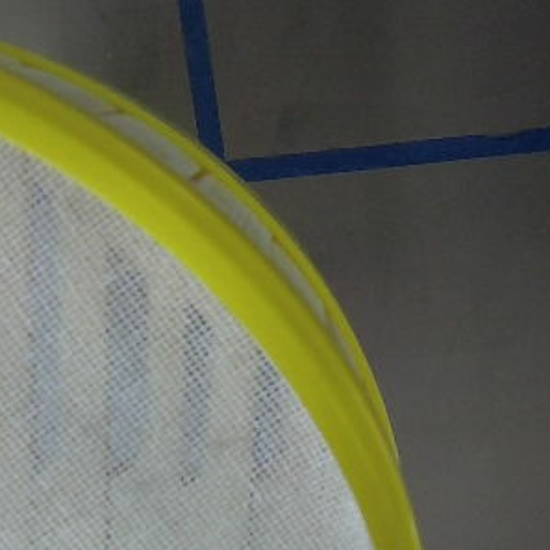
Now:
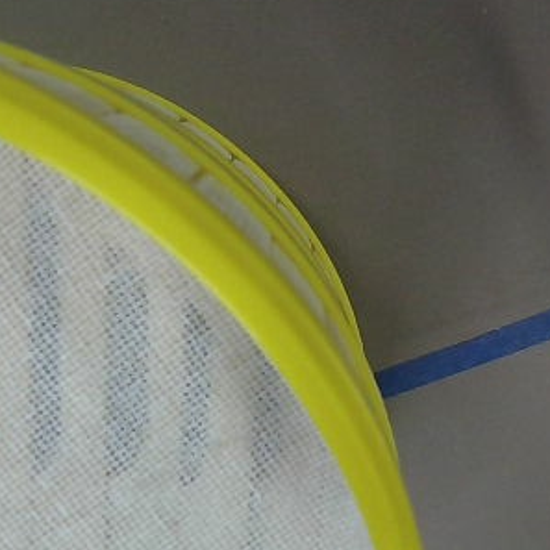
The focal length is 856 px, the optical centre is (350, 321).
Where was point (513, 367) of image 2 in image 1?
out of view
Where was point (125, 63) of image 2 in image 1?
out of view
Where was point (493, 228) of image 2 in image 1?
out of view
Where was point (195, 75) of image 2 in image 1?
out of view
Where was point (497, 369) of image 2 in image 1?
out of view
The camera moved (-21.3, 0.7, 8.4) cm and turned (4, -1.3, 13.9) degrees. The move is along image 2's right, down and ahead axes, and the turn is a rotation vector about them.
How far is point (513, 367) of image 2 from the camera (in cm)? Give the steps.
Same point in image 1: out of view, so can't triangulate
Depth ≈ 28.9 cm
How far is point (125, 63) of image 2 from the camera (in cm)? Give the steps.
Same point in image 1: out of view, so can't triangulate
Depth ≈ 26.1 cm
